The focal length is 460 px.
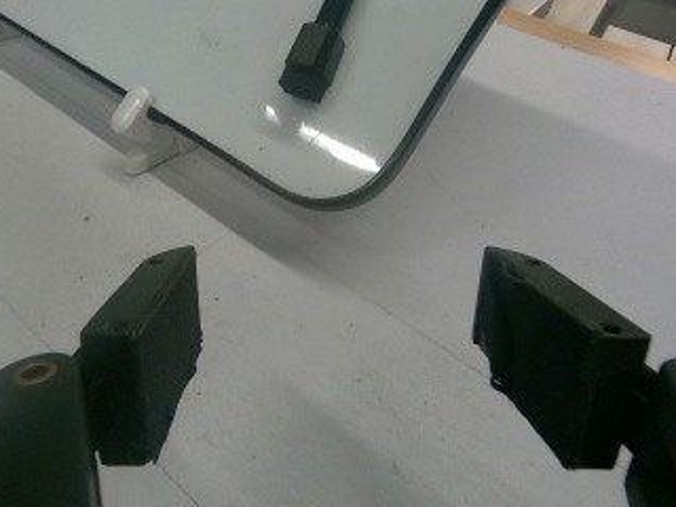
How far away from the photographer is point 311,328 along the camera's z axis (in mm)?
170

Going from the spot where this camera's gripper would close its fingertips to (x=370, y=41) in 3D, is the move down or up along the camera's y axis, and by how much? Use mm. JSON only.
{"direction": "up", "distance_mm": 84}

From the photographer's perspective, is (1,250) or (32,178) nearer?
(1,250)

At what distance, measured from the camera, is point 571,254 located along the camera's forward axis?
8.46 inches

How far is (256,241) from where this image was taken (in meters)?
0.19

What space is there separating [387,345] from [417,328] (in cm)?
1.4

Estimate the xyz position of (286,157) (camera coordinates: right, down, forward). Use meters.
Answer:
(-0.020, -0.036, 0.173)

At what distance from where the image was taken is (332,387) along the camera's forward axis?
156mm

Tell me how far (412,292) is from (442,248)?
30 millimetres

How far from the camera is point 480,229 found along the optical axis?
21.8cm

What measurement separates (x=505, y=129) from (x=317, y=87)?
0.496ft

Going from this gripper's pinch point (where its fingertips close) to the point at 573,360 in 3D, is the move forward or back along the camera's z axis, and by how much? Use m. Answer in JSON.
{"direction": "back", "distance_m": 0.038}

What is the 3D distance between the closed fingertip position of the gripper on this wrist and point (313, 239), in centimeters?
8.8

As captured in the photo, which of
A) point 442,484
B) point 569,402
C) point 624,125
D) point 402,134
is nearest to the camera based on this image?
point 569,402

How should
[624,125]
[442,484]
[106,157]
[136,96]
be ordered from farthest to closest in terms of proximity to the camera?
[624,125] → [106,157] → [136,96] → [442,484]

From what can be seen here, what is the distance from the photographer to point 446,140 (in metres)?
0.26

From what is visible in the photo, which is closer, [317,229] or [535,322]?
[535,322]

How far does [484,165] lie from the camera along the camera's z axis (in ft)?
0.82

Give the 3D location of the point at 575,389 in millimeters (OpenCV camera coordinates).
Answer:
(37, 21, 75)

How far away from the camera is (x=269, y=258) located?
0.19 metres

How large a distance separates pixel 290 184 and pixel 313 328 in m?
0.05

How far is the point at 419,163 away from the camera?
244mm

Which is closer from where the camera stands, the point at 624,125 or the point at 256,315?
the point at 256,315

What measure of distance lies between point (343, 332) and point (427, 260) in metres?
0.05

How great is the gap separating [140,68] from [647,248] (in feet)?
0.81

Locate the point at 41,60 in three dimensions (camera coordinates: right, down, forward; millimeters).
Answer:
(-181, -118, 263)

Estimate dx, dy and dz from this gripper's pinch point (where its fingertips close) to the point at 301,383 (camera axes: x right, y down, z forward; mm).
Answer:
(-11, 38, 43)
